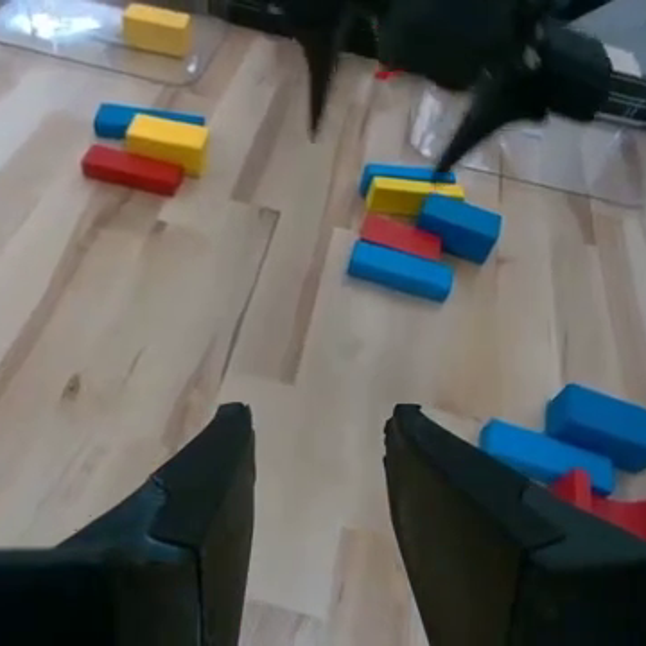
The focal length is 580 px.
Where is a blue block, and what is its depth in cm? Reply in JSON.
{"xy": [600, 422], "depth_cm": 34.6}
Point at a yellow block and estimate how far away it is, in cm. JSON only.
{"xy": [165, 140], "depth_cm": 45.4}
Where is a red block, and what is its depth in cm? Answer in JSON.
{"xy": [110, 164], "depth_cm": 45.1}
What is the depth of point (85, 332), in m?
0.371
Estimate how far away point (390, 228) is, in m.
0.448
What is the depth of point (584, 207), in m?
0.523
